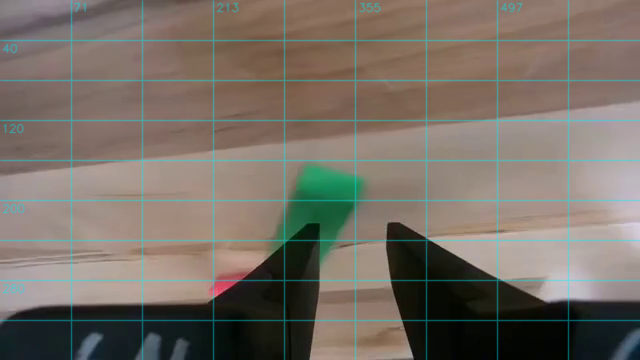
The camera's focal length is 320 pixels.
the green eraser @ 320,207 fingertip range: 17 mm
